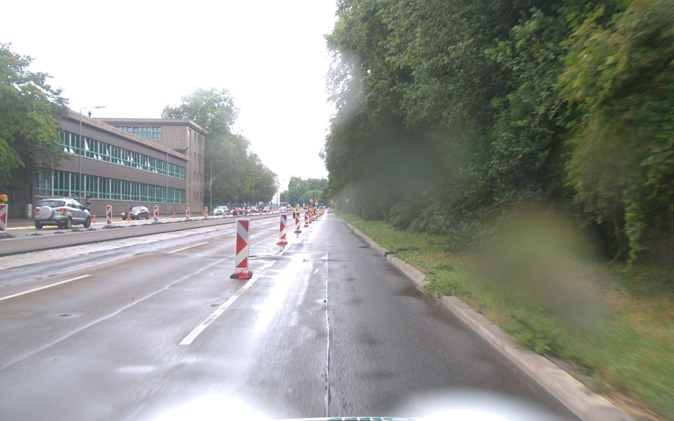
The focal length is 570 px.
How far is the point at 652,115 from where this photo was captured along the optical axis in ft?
24.1

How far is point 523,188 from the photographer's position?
1558 cm

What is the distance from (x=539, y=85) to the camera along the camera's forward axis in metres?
12.1

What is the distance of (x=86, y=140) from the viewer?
62039 mm

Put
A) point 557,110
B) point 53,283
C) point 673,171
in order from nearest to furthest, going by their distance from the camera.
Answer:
1. point 673,171
2. point 53,283
3. point 557,110

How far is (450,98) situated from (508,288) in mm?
8080

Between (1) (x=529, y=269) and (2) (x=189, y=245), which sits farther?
(2) (x=189, y=245)

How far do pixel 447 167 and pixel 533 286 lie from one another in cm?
584

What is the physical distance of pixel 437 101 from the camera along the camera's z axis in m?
15.3

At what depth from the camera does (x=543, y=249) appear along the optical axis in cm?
1439

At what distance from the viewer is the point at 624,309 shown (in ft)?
25.2

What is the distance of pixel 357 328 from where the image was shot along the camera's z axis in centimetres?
750

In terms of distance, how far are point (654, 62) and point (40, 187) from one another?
5523 cm

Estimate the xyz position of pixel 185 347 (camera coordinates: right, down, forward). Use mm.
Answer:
(-1768, 1510, 6391)

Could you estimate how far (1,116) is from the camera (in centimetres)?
4210

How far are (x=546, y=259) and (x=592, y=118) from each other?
4.62m

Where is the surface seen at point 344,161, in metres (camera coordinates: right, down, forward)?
(0.22, -5.35, 69.47)

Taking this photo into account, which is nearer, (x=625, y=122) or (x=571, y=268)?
(x=625, y=122)

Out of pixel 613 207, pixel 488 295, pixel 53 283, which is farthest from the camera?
pixel 53 283

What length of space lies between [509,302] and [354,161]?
5523cm

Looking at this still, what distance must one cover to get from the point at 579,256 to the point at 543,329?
8504 mm

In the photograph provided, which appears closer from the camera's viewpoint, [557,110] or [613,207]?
[613,207]

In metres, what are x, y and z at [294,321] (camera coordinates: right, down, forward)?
(-0.68, 1.54, 7.97)
